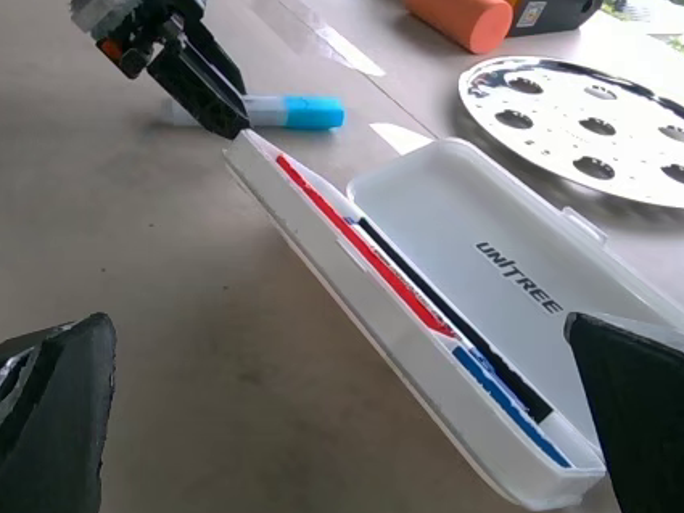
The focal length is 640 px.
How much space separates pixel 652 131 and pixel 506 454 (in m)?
0.37

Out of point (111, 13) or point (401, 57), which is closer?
point (111, 13)

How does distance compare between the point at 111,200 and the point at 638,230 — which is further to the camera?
the point at 638,230

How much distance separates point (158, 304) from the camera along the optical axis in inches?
10.52

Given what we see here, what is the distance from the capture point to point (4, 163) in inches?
12.35

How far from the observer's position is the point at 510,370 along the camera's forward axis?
0.864 ft

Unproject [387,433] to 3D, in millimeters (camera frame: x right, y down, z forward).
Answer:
(17, 67, 241)

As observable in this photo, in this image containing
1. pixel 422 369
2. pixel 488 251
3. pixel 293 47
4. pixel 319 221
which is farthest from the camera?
pixel 293 47

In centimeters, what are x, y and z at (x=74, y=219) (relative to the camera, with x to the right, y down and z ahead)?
(-13.0, -1.8, 29.5)

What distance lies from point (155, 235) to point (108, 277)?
0.115ft

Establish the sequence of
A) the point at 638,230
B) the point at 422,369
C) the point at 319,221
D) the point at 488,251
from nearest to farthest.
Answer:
the point at 422,369 → the point at 319,221 → the point at 488,251 → the point at 638,230

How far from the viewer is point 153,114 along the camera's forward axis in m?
0.38

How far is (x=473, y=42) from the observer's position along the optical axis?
1.768 feet

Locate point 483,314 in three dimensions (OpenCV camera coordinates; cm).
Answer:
(6.1, 2.6, 28.4)

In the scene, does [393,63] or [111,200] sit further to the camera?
[393,63]

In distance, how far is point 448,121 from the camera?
0.45 meters

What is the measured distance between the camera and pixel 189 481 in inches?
8.34

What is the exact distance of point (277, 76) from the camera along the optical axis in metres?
0.45

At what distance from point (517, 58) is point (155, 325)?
1.290 feet

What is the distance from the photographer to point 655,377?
0.272ft

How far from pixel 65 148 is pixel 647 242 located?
33.6 cm

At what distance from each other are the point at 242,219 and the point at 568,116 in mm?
274
